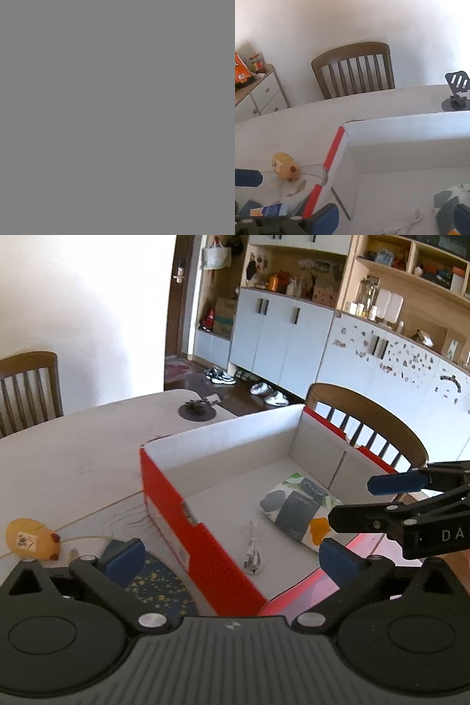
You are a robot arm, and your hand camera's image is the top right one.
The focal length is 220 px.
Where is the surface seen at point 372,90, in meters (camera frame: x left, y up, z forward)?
(-0.116, 0.161, 1.332)

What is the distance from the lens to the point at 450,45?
1152 mm

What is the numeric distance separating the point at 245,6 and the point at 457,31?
1.269m

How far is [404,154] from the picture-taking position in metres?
0.353

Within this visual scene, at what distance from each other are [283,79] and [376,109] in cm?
103.4

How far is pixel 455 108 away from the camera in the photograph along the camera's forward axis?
494 millimetres

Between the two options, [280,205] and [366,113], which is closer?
[280,205]

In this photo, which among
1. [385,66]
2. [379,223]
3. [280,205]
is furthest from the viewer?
[385,66]

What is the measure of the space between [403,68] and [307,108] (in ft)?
2.478

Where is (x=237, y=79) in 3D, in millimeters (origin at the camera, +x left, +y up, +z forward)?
(699, 247, 1226)

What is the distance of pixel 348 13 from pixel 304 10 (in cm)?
25.7

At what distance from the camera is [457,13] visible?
1.045m

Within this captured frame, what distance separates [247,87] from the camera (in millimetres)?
1216

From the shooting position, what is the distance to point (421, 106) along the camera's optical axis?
544mm

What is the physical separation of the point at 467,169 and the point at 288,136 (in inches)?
18.24

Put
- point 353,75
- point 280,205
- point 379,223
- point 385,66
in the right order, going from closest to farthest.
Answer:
1. point 379,223
2. point 280,205
3. point 385,66
4. point 353,75

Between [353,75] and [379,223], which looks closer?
[379,223]

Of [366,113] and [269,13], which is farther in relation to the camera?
[269,13]

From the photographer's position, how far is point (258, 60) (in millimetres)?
1316

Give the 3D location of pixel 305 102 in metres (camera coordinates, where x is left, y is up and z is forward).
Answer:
(0.324, 0.107, 1.516)

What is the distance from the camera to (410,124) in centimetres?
32.4

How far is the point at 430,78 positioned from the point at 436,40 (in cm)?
23.7

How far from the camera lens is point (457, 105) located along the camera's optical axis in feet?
1.643
